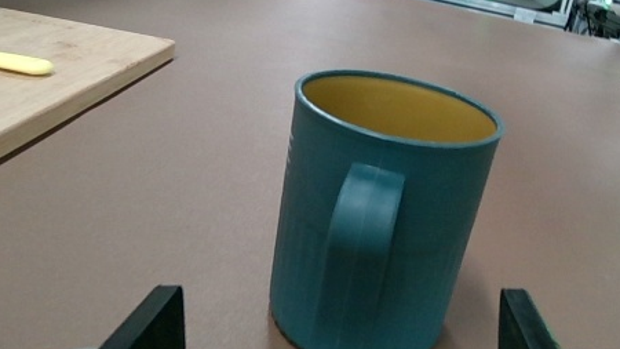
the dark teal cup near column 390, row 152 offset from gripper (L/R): 14 millimeters to the right
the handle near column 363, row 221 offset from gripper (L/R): 6 millimeters to the right
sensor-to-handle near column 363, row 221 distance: 150 millimeters
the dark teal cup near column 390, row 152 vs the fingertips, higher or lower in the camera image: higher
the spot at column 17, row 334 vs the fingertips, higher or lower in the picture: lower
